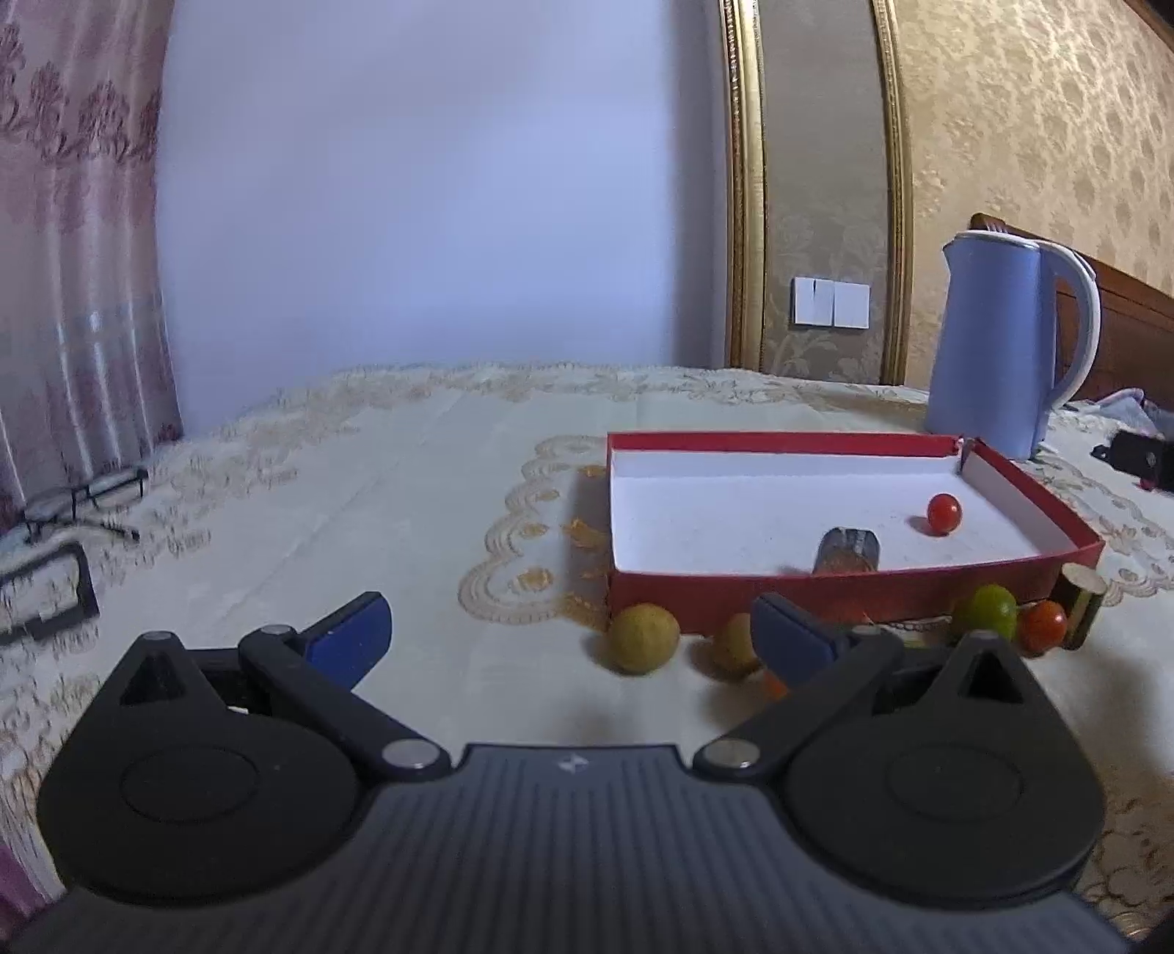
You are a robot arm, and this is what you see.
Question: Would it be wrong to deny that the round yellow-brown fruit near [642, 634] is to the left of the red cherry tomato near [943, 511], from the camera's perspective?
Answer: Yes.

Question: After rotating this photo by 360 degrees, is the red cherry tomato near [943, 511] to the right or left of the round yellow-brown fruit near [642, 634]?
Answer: Right.

